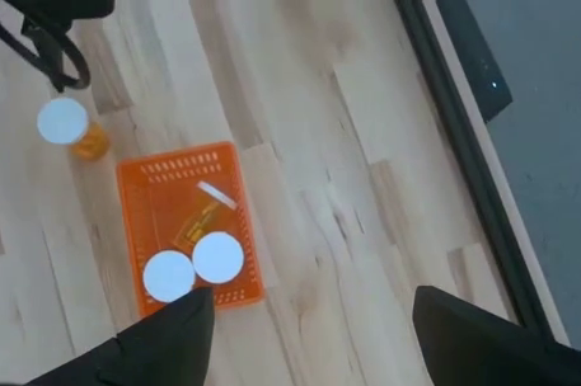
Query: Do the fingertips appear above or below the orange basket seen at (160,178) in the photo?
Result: below
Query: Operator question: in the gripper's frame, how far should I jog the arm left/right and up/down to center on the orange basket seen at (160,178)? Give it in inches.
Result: left by 5.0; down by 1.7
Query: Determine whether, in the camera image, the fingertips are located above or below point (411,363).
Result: above
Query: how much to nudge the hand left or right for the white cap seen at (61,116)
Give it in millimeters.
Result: left by 207
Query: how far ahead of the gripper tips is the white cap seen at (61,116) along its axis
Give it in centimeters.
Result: 29.6
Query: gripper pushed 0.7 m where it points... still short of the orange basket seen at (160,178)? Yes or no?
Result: no
